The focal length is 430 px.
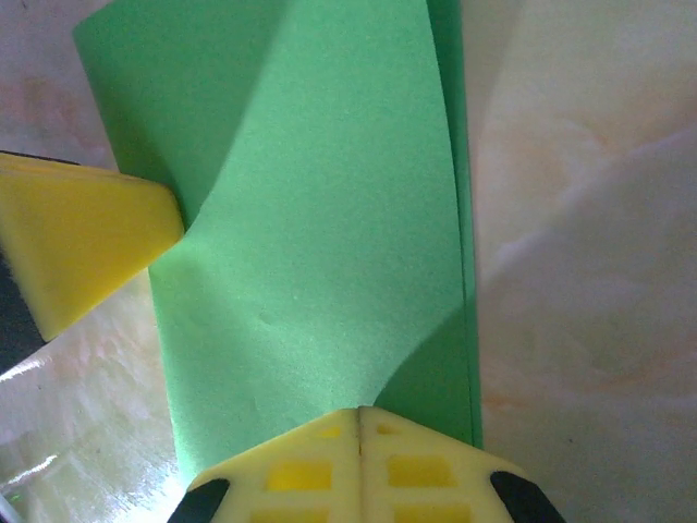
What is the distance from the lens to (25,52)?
143 mm

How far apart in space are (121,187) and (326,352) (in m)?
0.060

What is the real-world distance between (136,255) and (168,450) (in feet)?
0.289

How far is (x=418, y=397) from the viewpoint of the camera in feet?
0.279

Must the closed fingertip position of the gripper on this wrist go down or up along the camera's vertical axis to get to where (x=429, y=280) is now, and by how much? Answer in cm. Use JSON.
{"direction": "up", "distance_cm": 3.3}

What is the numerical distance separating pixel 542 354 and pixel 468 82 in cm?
4.5

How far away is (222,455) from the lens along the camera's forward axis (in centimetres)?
13.1

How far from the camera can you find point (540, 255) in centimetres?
6.6

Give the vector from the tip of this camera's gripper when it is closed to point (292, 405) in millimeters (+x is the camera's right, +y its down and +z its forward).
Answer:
(-17, 0, 14)

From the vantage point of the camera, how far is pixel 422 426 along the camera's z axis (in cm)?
8.0

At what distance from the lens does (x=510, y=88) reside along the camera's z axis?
6.3 centimetres

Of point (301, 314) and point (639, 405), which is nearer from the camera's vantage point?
point (639, 405)

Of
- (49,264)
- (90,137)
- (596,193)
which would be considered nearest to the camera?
(596,193)

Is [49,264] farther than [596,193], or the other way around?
[49,264]

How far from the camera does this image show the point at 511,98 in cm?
6.3

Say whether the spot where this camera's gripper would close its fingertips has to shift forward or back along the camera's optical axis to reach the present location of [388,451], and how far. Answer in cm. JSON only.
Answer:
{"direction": "back", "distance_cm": 2.2}

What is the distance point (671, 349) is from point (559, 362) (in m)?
0.015

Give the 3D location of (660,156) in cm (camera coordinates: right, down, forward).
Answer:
(4.1, -1.4, 5.5)

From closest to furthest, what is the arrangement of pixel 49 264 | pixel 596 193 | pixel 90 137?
pixel 596 193, pixel 49 264, pixel 90 137

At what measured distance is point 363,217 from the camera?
0.083 m

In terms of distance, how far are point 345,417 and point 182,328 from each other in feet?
0.213

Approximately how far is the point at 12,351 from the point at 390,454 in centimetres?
7.6

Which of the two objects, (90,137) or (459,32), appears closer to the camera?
(459,32)

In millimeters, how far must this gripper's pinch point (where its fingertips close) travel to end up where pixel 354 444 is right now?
20

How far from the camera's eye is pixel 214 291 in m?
0.113

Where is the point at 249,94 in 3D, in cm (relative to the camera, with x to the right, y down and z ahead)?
(-2.2, -3.6, 9.0)

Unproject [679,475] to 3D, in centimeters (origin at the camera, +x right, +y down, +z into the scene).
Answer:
(4.9, 3.2, 6.2)
